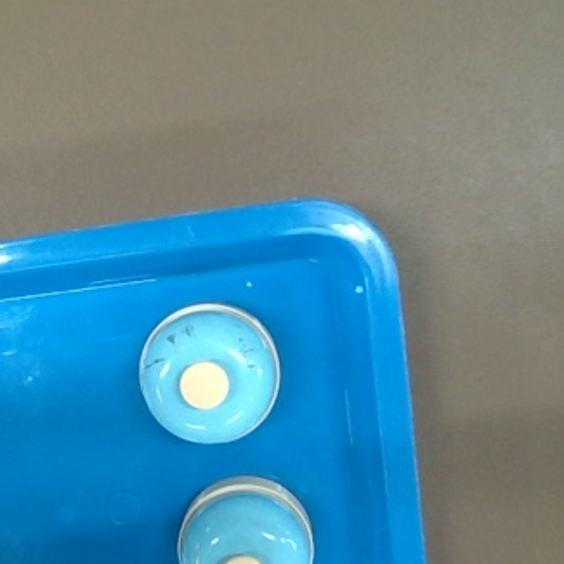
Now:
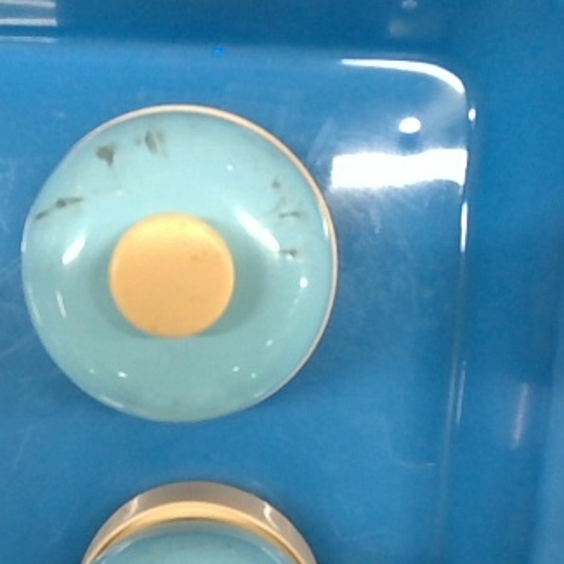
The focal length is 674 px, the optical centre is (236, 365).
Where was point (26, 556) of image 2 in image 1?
[157, 520]
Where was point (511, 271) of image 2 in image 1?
[356, 351]
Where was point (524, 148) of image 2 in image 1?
[350, 298]
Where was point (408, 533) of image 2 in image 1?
[341, 481]
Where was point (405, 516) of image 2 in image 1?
[338, 473]
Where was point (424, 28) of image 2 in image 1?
[298, 252]
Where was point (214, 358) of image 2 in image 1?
[227, 413]
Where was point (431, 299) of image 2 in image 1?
[329, 366]
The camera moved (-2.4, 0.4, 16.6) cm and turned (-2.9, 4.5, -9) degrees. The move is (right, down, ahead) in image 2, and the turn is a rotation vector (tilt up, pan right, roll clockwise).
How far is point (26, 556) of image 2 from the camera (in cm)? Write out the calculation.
Same point in image 1: (157, 520)
Lens distortion: small
Without the rotation = (157, 520) rotated by (2.9, -4.5, 9) degrees = (83, 468)
Shift in y = 468 - 556 = -88 px
Pixels from centre = 468 - 365 = 103 px
Depth = (focal length · move down - pixels from centre · move ahead) / shift = (674 · 0.4 - 103 · 16.6) / (-88) = (269.6 - 1709.8) / (-88) = -1440.2 / (-88) = 16.4 cm
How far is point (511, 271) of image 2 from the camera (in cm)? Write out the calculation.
Same point in image 1: (356, 351)
Lens distortion: small
Without the rotation = (356, 351) rotated by (2.9, -4.5, 9) degrees = (306, 332)
Shift in x = 306 - 511 = -205 px
Pixels from centre = 306 - 236 = 70 px
Depth = (focal length · move right - pixels from centre · move ahead) / shift = (674 · (-2.4) - 70 · 16.6) / (-205) = (-1617.6 - 1162) / (-205) = -2779.6 / (-205) = 13.6 cm
